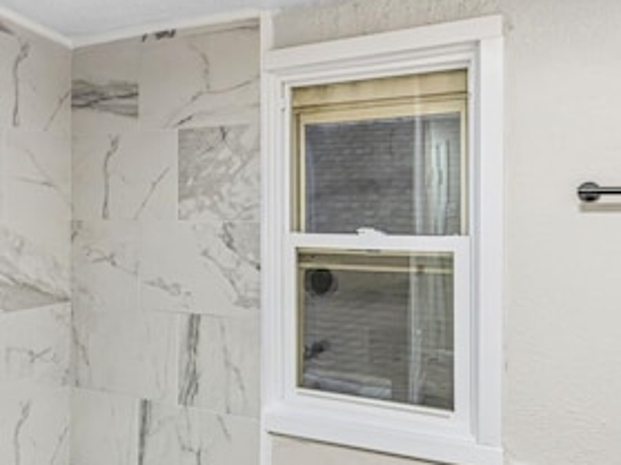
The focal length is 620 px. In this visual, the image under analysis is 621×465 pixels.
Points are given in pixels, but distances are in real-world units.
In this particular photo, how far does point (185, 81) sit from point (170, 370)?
1.06m

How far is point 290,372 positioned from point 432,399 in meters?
0.47

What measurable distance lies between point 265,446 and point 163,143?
113 cm

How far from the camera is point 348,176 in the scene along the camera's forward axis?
2.13 meters

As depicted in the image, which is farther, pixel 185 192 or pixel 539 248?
pixel 185 192

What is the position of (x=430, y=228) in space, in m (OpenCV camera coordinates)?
(0.36, -0.02, 2.03)

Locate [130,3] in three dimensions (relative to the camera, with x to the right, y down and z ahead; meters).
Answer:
(-0.62, -0.78, 2.03)

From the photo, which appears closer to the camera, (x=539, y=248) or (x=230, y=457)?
(x=539, y=248)

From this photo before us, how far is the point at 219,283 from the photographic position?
218 centimetres

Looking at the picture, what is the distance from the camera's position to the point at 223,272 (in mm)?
2168

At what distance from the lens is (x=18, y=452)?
7.06 feet

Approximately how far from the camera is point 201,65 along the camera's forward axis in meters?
2.18

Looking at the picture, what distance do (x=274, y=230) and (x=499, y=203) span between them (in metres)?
0.70

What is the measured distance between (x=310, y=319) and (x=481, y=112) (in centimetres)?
87

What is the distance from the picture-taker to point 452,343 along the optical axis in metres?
2.00

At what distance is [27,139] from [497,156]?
1595mm

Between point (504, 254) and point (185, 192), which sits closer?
point (504, 254)

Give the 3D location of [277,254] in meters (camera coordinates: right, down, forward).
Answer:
(-0.13, 0.07, 2.13)

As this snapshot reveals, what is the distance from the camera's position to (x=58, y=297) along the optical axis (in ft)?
7.64

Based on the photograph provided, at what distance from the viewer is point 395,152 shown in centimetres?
207

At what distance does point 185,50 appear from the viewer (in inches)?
86.6
